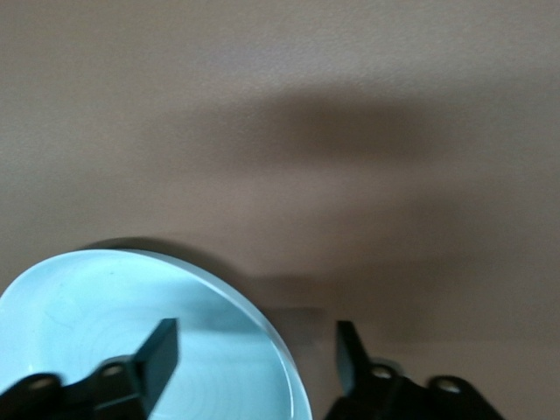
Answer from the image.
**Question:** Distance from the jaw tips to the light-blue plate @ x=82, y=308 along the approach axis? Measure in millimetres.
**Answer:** 23 mm.

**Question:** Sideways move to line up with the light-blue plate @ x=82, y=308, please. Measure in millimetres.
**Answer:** 99 mm left.

